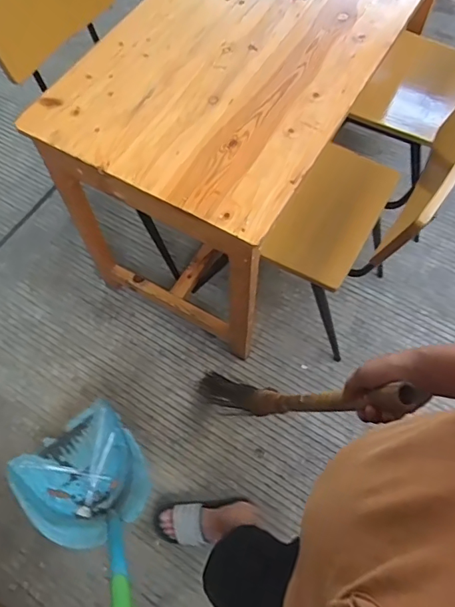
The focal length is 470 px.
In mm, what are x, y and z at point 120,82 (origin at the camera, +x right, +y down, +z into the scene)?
(-242, -498, 1024)

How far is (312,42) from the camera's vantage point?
1057 mm

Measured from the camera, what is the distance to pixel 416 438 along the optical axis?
0.376 metres

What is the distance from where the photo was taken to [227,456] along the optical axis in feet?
4.603

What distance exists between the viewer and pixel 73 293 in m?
1.631

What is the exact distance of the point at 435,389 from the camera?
0.602m

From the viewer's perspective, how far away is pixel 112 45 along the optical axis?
1082mm

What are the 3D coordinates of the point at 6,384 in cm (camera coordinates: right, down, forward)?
(-70.4, 25.4, 149.3)

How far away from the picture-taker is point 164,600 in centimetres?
127.7

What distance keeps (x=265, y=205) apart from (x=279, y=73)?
1.173ft

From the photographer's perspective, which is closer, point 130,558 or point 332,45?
point 332,45

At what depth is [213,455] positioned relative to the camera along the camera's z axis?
1.405m

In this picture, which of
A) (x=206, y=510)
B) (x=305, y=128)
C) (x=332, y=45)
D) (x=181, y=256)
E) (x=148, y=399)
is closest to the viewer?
(x=305, y=128)

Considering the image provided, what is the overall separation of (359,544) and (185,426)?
1.115m

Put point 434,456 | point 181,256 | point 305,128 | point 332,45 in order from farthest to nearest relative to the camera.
point 181,256
point 332,45
point 305,128
point 434,456

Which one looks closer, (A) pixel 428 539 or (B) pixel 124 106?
(A) pixel 428 539

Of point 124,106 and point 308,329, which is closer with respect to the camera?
point 124,106

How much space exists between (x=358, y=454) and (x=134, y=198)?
2.245ft

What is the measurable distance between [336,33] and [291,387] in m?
0.978

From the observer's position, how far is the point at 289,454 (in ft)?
4.623

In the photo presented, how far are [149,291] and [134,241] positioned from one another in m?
0.311

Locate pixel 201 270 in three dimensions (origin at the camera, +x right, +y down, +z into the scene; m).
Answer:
(-0.086, -0.110, 1.515)

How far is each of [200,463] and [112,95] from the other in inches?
40.01
